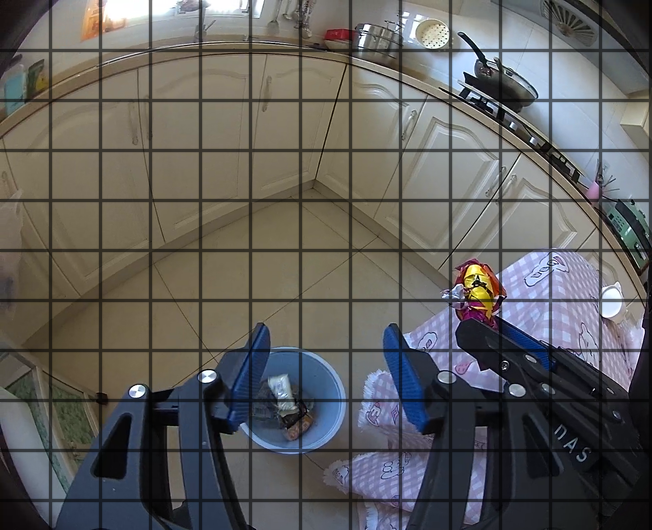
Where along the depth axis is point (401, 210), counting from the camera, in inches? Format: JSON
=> {"result_in": 43.1}
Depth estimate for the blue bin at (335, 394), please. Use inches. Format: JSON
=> {"result_in": 20.8}
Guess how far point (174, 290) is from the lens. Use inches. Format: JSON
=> {"result_in": 32.3}
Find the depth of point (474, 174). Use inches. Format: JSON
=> {"result_in": 30.7}
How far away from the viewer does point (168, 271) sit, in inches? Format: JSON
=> {"result_in": 33.9}
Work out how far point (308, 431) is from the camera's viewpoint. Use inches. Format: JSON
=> {"result_in": 23.6}
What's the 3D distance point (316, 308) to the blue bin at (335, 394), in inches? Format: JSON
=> {"result_in": 17.0}
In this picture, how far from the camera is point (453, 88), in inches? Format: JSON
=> {"result_in": 39.5}
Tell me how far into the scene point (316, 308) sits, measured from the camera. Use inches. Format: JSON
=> {"result_in": 36.8}
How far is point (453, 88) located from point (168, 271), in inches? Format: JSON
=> {"result_in": 66.0}
